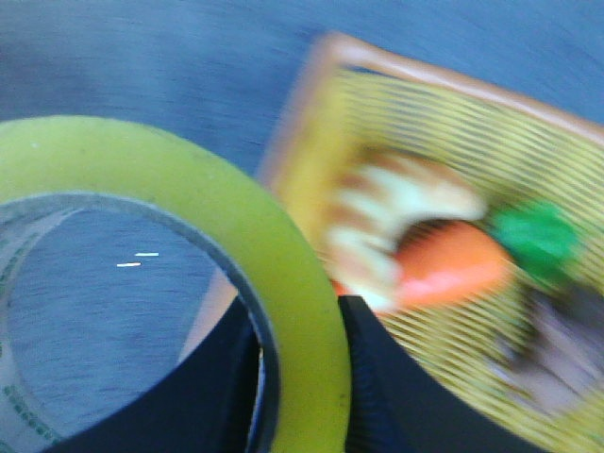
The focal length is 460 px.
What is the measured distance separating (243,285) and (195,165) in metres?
0.023

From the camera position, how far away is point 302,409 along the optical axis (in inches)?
3.24

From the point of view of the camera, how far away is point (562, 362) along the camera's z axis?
0.288m

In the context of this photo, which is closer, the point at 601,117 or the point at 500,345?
the point at 500,345

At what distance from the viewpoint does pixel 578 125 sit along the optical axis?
0.285 metres

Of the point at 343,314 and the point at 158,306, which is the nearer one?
the point at 343,314

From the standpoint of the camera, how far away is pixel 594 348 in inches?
11.12

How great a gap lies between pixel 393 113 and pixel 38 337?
0.883ft

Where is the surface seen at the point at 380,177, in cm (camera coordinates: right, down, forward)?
(5.1, -2.3, 28.8)

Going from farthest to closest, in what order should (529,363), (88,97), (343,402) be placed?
(88,97) > (529,363) > (343,402)

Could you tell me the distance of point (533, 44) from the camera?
0.371 metres

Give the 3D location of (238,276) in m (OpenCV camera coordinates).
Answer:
(-0.011, 0.011, 0.083)

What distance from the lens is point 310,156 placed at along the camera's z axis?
277 mm

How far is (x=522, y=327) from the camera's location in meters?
0.312

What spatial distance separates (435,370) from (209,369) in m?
0.259

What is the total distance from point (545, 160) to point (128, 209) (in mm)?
293

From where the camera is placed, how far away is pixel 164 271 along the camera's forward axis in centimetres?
31.1

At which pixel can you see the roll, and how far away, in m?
[237, 217], 0.084 m
